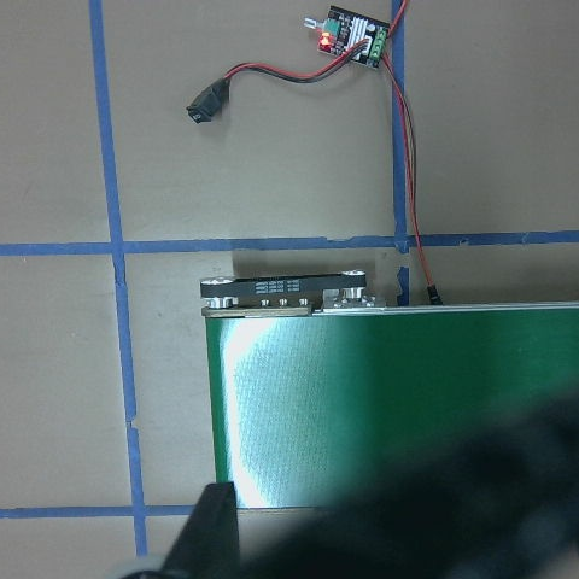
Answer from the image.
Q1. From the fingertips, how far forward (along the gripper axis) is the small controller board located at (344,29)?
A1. 31.1 centimetres

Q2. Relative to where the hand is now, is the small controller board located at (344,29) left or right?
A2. Left

